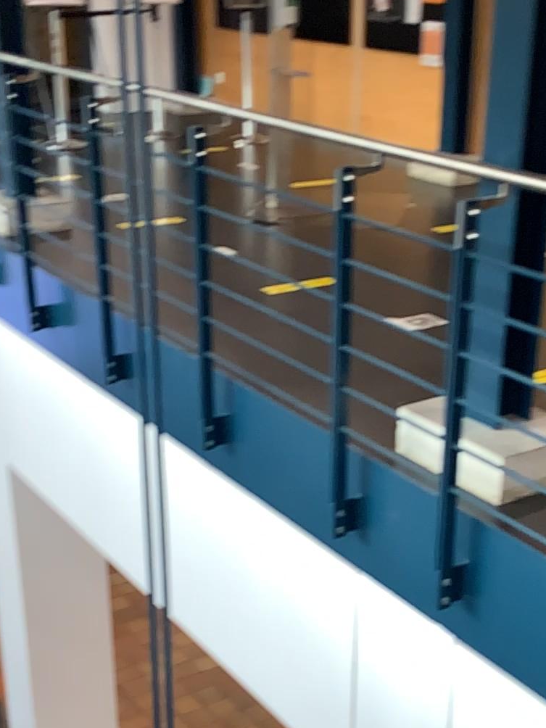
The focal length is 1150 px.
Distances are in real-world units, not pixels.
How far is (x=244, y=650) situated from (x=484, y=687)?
1.49 meters

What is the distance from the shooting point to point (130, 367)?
2899 millimetres

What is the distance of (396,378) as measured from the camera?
328 cm

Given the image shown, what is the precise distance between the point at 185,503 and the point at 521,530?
5.99ft

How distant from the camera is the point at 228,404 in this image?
435cm

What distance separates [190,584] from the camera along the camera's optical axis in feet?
15.3

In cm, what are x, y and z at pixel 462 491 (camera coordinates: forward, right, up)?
(326, 54, -37)

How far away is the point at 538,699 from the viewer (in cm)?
311

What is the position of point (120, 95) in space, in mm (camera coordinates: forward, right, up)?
(2672, -342, 601)

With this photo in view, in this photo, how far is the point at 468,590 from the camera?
327 centimetres

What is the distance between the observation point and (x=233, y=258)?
398 cm

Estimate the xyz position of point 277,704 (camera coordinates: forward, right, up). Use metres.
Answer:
(4.49, 0.01, -1.35)

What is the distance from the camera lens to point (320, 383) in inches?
143

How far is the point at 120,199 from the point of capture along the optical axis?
274cm
